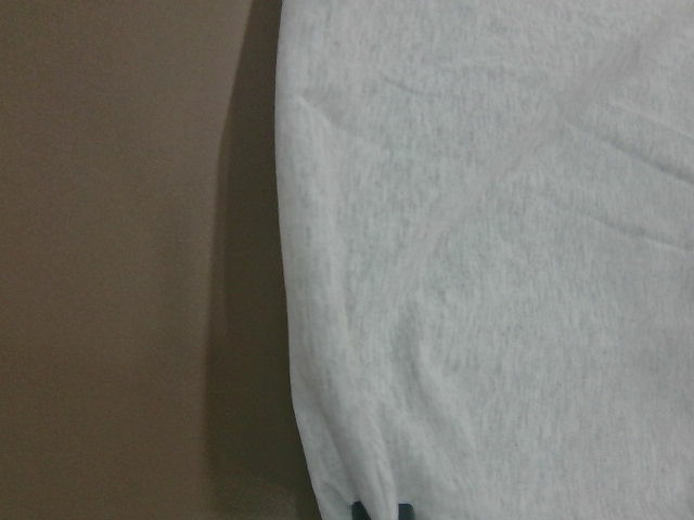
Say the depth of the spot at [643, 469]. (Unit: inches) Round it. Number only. 10
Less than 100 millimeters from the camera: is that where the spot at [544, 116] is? Nope.
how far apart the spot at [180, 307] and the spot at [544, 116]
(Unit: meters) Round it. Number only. 0.18
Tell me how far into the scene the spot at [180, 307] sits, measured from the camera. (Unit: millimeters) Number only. 157
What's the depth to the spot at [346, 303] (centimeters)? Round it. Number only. 17
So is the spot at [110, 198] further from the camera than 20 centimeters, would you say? Nope.
